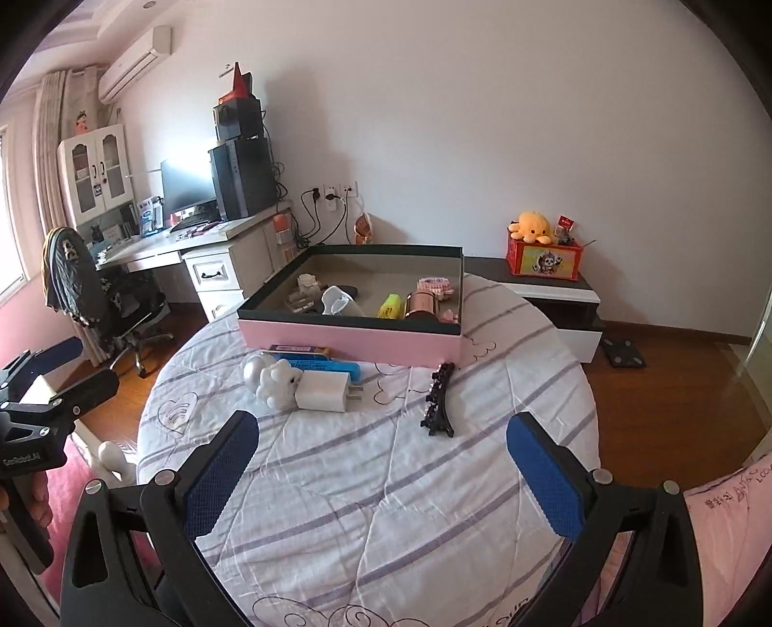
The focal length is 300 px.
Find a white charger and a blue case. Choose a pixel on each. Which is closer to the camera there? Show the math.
White charger: pixel (323, 393), depth ≈ 28.3 cm
Blue case: pixel (324, 366), depth ≈ 32.6 cm
Comparison: 28.3 < 32.6
Answer: white charger
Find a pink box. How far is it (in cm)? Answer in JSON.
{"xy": [347, 340], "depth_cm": 33.4}
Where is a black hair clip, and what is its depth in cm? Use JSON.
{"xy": [439, 400], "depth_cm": 27.2}
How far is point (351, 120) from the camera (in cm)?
115.2
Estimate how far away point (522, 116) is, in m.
0.968
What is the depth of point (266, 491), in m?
0.211
